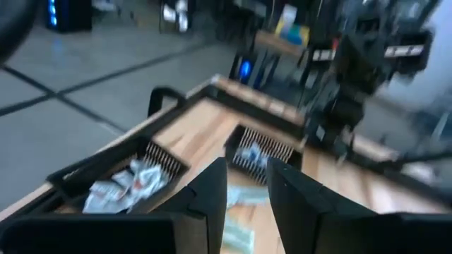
(1) from the fingertips, is the strips seen at (239, 229) under 40 centimetres away
Solution: yep
